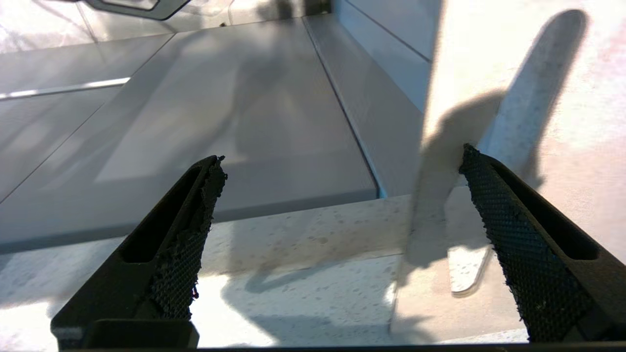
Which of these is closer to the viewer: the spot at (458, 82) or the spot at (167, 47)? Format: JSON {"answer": "spot at (458, 82)"}
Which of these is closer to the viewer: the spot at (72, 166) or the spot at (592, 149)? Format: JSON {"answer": "spot at (592, 149)"}
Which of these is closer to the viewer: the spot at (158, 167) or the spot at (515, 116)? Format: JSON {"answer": "spot at (515, 116)"}
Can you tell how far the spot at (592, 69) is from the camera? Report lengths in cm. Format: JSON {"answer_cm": 10.8}
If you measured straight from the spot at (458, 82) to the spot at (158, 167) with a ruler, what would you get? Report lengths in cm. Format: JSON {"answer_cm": 25.6}
